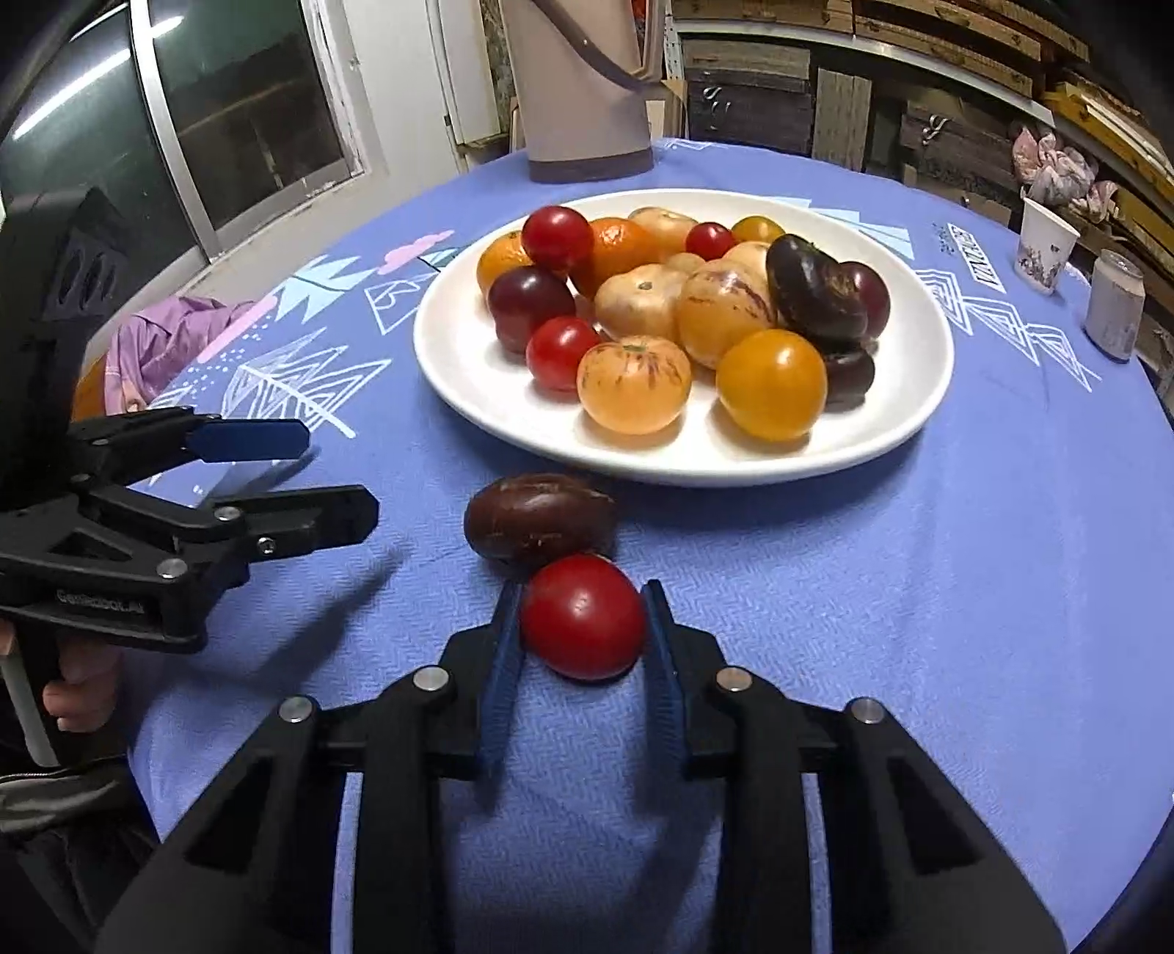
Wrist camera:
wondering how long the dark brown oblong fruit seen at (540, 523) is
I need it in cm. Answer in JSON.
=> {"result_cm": 4.1}
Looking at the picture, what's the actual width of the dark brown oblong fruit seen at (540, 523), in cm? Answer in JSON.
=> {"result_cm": 2.4}
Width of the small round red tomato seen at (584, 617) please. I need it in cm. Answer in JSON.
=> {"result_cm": 3.5}
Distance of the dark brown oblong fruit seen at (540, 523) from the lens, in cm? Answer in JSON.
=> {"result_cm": 11.4}
